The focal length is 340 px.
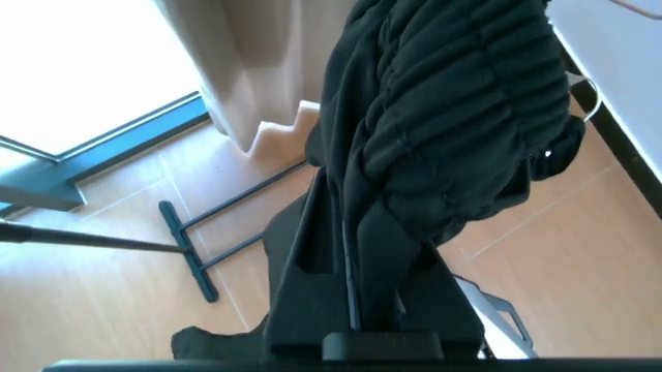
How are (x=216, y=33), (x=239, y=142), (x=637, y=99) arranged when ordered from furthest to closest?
(x=637, y=99) → (x=239, y=142) → (x=216, y=33)

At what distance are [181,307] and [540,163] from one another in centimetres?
125.5

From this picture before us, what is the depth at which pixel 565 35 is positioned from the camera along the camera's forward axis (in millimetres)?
1395

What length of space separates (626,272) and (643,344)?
0.257 m

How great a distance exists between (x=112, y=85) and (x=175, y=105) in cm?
24.8

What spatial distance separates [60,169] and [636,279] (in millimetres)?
2133

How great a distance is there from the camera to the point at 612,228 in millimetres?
1315

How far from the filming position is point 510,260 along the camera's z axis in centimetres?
125.9

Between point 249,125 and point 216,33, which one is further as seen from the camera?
point 249,125

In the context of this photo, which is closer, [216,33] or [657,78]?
[216,33]

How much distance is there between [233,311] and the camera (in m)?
1.148

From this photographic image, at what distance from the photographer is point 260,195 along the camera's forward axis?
1.241m

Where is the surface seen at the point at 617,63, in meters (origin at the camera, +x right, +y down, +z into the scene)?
(1.101, -0.467, 1.270)

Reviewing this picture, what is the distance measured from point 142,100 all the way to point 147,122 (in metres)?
0.106

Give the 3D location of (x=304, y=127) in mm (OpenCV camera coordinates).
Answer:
(-92, -226, 1300)

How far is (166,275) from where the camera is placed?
115.3 cm

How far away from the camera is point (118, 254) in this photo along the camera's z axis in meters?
1.153

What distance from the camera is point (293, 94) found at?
106.6 centimetres

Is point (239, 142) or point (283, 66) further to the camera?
point (239, 142)

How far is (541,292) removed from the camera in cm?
124.2

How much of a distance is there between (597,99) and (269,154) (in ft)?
4.419

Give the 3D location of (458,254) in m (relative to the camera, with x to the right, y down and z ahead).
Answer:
(0.487, 0.258, 1.251)

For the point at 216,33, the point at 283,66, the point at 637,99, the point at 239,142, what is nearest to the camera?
the point at 216,33
